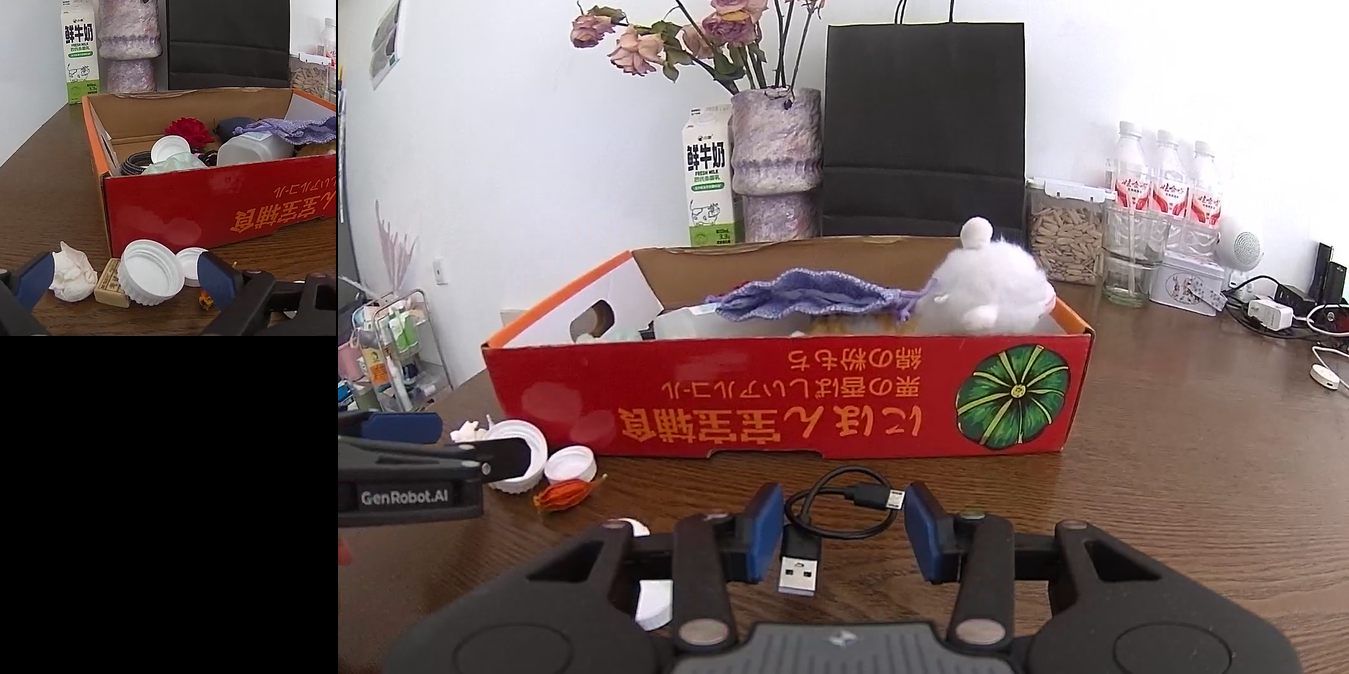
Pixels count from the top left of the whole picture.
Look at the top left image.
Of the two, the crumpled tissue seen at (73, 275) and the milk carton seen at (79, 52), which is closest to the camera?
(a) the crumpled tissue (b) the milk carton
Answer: a
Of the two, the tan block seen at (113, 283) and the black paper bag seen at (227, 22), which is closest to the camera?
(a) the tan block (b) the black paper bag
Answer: a
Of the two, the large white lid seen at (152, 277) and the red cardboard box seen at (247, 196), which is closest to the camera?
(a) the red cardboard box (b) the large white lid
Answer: b
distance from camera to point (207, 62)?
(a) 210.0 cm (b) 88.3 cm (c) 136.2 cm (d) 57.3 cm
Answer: d
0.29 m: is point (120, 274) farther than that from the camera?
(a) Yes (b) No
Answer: b
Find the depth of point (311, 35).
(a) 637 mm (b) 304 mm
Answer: a
